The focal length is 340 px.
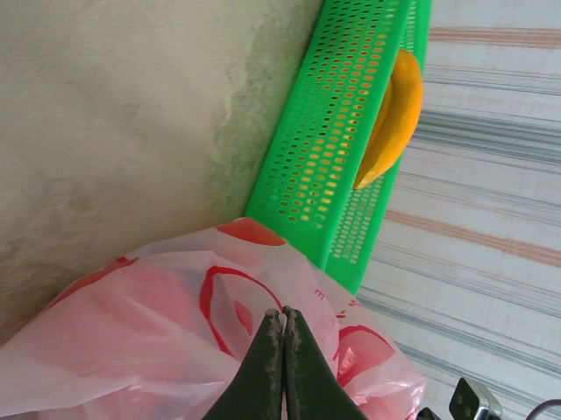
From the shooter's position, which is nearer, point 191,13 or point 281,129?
point 191,13

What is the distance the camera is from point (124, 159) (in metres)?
0.191

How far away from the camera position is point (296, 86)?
1.114ft

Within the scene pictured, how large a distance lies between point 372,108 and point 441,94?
60.9 centimetres

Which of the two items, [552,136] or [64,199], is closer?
[64,199]

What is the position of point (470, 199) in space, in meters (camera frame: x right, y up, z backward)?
(0.465, 0.021, -0.816)

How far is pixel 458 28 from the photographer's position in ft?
1.940

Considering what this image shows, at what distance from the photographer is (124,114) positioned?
0.602 ft

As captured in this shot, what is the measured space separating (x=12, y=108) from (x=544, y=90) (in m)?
0.841

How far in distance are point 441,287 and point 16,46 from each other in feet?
2.784

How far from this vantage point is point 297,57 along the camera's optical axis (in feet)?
1.140

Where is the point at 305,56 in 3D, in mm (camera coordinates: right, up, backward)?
(30, 161, -361)

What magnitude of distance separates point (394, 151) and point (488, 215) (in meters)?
0.507

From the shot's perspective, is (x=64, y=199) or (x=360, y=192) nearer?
(x=64, y=199)

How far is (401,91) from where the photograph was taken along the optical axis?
0.440 m

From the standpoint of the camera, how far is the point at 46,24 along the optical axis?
13.9 cm

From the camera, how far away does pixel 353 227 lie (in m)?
0.497

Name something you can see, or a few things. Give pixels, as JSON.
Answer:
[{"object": "bag", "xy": [157, 332]}]
